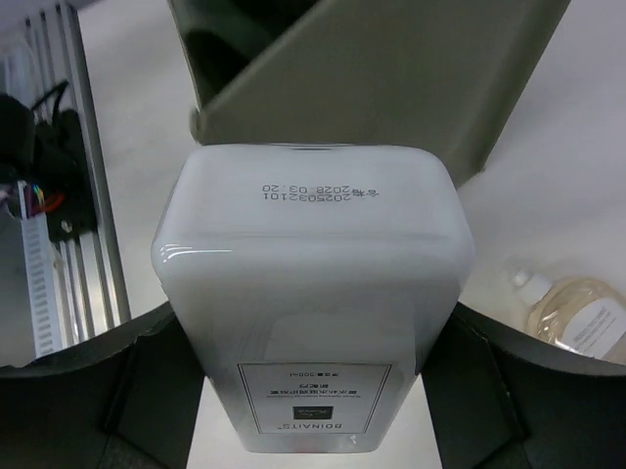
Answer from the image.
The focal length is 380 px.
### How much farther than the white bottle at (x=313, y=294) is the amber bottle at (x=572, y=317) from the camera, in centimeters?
25.7 centimetres.

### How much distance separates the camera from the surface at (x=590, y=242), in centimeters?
39.5 centimetres.

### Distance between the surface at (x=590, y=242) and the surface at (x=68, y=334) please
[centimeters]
63.1 centimetres.

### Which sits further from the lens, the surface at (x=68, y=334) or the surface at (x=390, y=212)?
The surface at (x=68, y=334).

